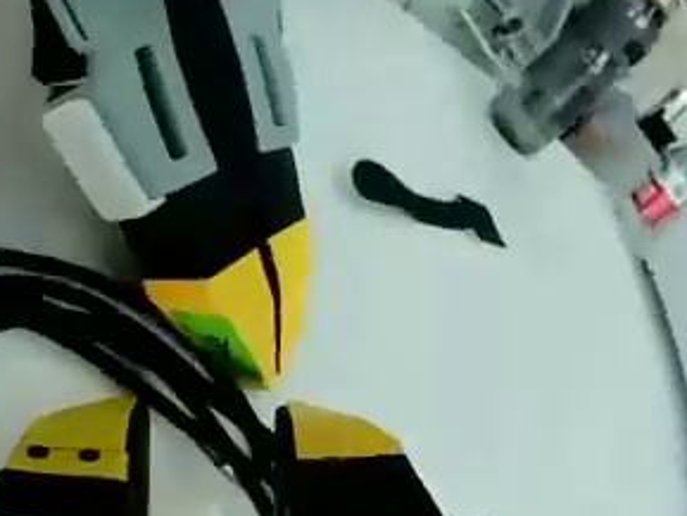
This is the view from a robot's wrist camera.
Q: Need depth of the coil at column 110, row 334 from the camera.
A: 4.8 in
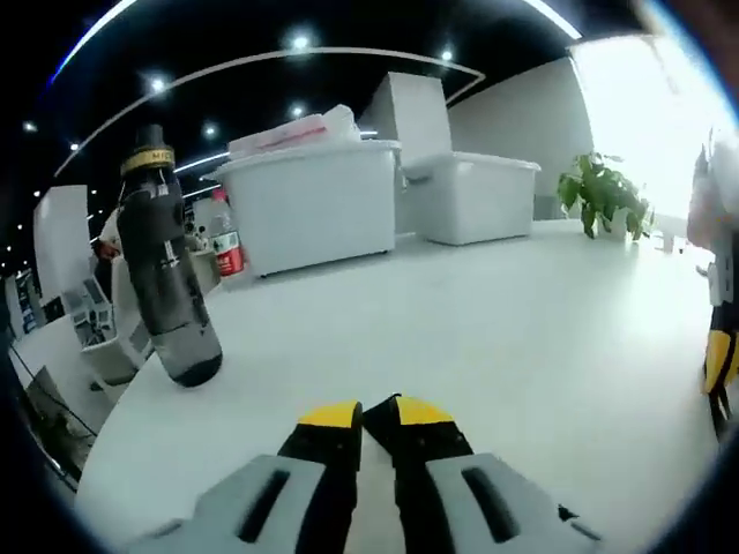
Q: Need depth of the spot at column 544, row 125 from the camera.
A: 72.1 in
